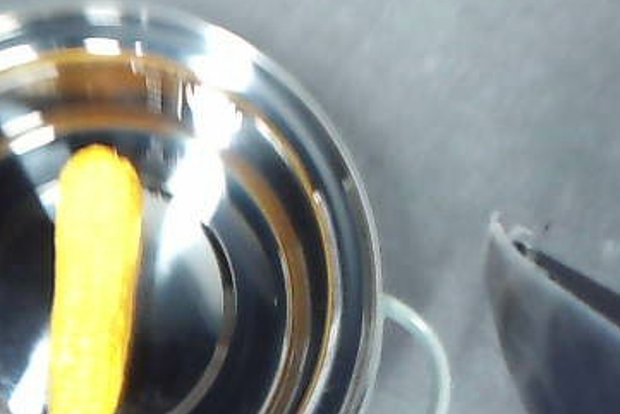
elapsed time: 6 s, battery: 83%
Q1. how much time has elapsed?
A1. 6 s

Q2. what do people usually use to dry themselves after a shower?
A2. a towel

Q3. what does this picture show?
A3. a shiny metal pot with a long yellow-orange object inside sits on a grey surface, with part of a dark gripper at the right edge.

Q4. How much does the wrist need to advance for the fingertips to be even with the pot seen at (344, 205)?
A4. 7.2 inches

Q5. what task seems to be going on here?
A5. moving a vegetable into or out of a pot

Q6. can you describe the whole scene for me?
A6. a shiny, reflective metal pot with a looped handle is on a plain grey surface, partly cut off on the left. a long yellow-orange object that looks like a vegetable is inside it. a dark, blurry piece, probably part of the gripper, comes in from the right.

Q7. Which way, and how far, should the hand shift sideways to be centered on the pot seen at (344, 205)?
A7. 1.7 inches to the right

Q8. I want to touch the corn seen at (95, 289). How should I move, in my own frame?
A8. 2.7 inches to the left; 5.4 inches down; 7.1 inches forward

